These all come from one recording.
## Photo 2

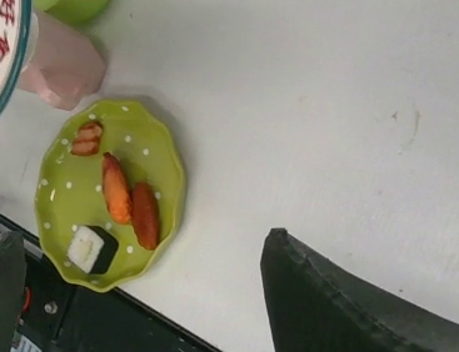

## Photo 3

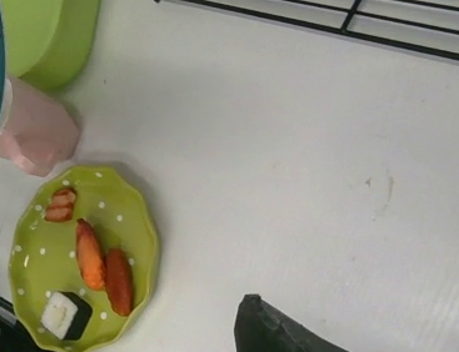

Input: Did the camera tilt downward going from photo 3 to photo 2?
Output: yes
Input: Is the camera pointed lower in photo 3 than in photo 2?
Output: no
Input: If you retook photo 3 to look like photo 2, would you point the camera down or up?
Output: down
